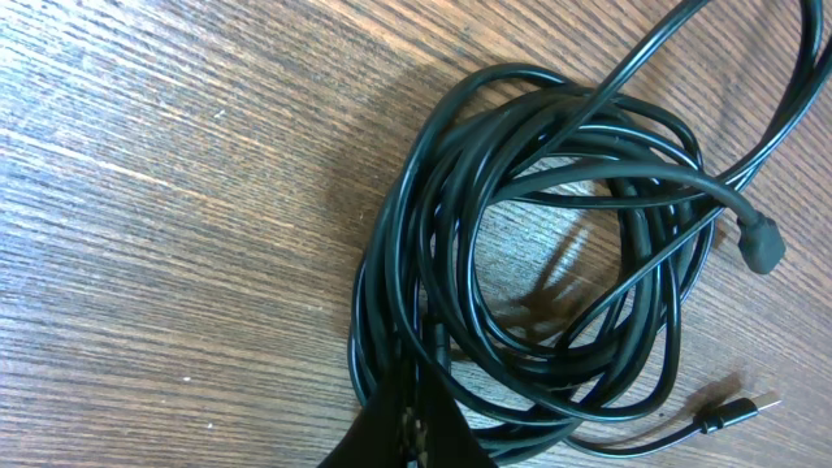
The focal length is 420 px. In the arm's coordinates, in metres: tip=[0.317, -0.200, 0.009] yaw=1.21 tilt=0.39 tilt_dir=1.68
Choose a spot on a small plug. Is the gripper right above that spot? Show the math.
Small plug: pixel (761, 241)
Where the gripper would land: (385, 337)
Error right in the image ≈ 0.110 m
Error up in the image ≈ 0.022 m
Image right, in the arm's axes = (cos(yaw), sin(yaw)) = (cos(1.21), sin(1.21)) = (0.353, 0.936)
Image up, in the arm's axes = (-sin(yaw), cos(yaw)) = (-0.936, 0.353)
Move = error right × image right + error up × image up = 0.110 × (0.353, 0.936) + 0.022 × (-0.936, 0.353) = (0.018, 0.111) m
Target = tip + move = (0.317, -0.200) + (0.018, 0.111) = (0.335, -0.089) m
Length of the move = √(0.018² + 0.111²) = 0.112 m
Lined up (within 0.02 m)? 0.112 ≥ 0.02, so no
